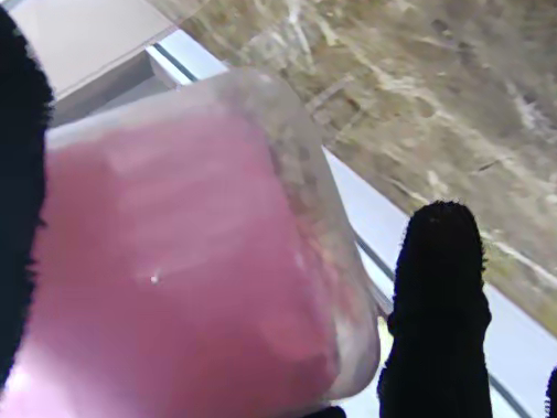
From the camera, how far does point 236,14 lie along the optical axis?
1.671 feet

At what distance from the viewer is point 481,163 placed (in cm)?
36.1

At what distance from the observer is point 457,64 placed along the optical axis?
0.319 metres

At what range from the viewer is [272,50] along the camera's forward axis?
498 mm

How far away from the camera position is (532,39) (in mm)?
267

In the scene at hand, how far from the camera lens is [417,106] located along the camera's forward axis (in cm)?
37.7

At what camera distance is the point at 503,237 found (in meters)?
0.395

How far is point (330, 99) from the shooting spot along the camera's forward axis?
1.542 feet

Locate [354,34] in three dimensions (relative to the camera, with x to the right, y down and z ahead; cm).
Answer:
(4.6, -10.7, 38.0)

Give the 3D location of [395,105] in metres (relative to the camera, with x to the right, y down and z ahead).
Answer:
(0.075, -0.066, 0.396)

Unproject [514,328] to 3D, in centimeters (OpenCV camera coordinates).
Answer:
(19.3, 9.8, 50.1)

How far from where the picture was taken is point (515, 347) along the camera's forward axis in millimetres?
525
